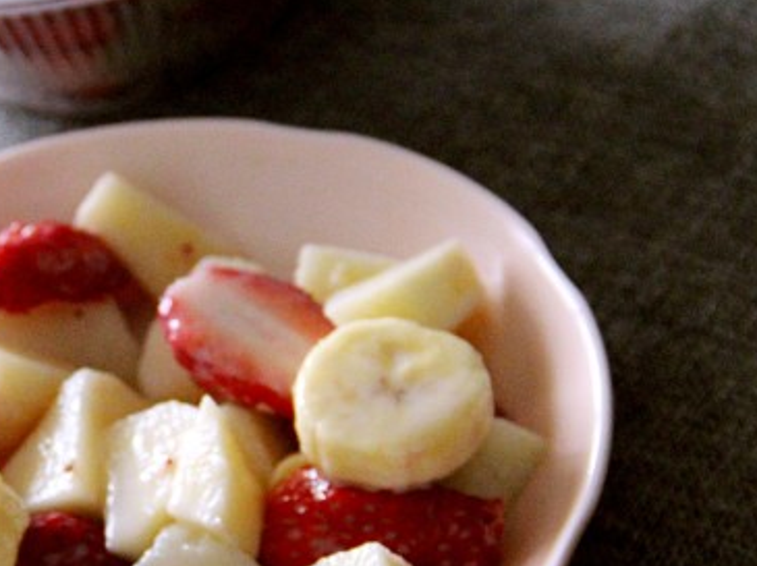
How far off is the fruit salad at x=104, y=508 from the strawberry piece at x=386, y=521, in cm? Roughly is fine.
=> 5 cm
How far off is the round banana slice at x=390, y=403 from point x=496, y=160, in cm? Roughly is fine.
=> 9 cm
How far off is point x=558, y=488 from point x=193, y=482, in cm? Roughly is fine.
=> 6 cm
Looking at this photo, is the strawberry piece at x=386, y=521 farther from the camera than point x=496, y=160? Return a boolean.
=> false
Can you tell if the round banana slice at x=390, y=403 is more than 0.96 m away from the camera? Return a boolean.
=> false
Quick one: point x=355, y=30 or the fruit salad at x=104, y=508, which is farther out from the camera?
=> point x=355, y=30
